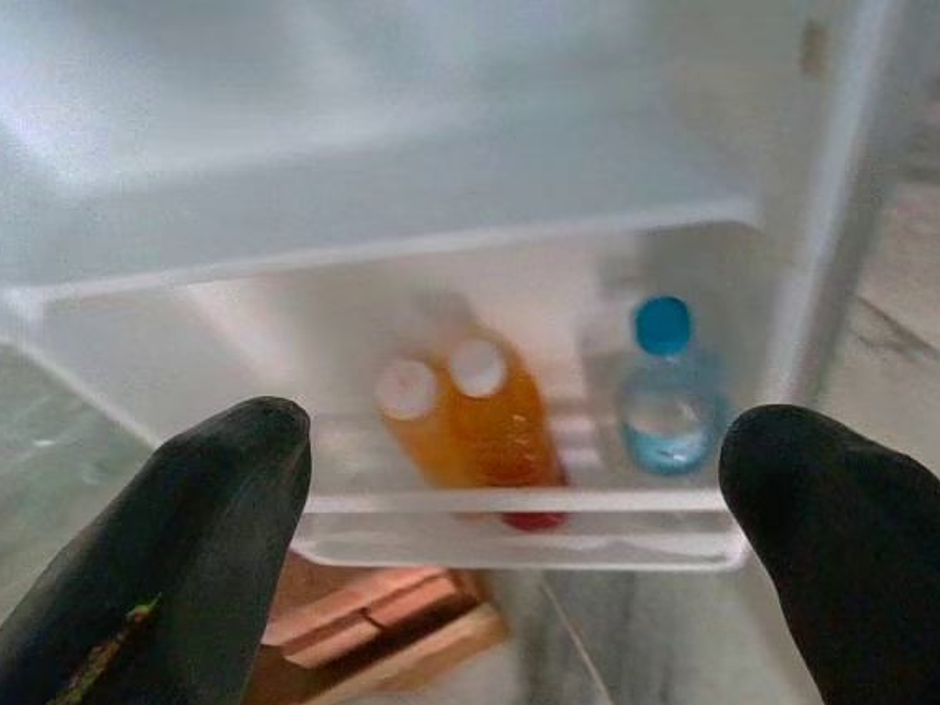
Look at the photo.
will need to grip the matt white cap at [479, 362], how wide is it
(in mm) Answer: about 33 mm
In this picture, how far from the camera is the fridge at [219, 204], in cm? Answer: about 28 cm
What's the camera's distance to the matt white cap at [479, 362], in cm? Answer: about 39 cm
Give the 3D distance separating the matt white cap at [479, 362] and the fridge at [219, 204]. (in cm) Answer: about 17 cm
